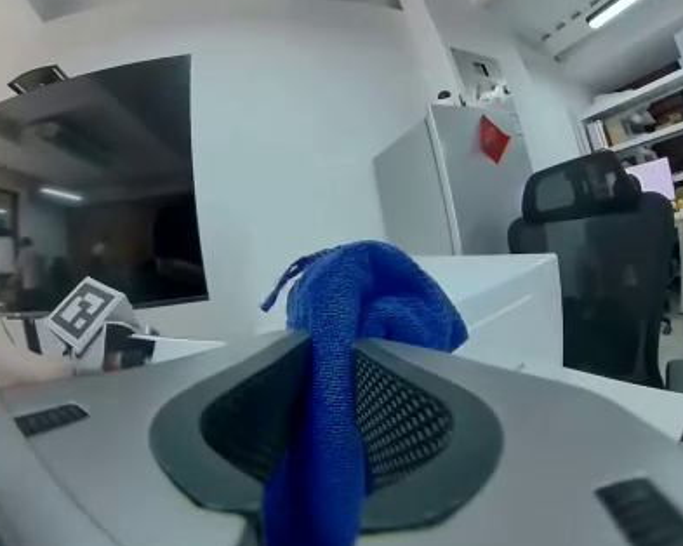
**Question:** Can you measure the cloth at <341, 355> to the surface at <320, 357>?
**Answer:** 9 mm

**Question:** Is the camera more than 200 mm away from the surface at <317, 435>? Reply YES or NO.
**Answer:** NO

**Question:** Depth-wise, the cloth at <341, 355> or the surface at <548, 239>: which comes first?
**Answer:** the cloth at <341, 355>

